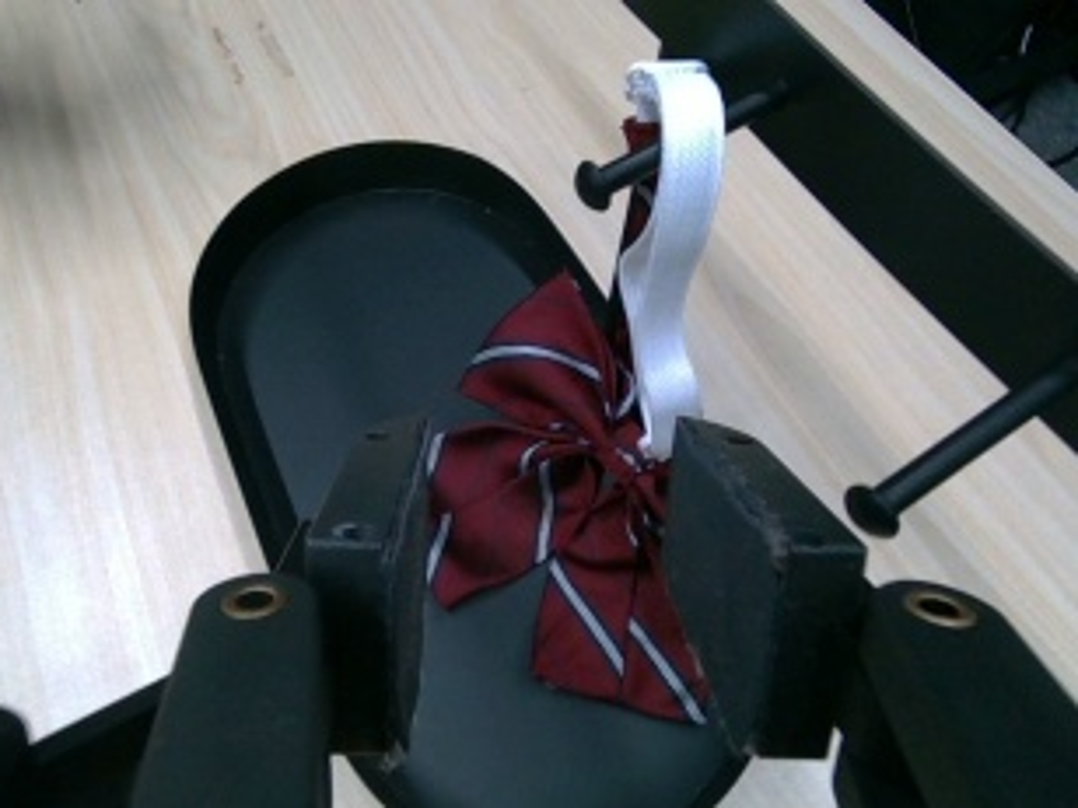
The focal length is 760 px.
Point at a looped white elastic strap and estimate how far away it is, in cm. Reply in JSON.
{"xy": [673, 96], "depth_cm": 13.2}
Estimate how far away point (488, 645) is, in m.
0.269
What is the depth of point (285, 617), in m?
0.066
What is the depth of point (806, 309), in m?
0.335
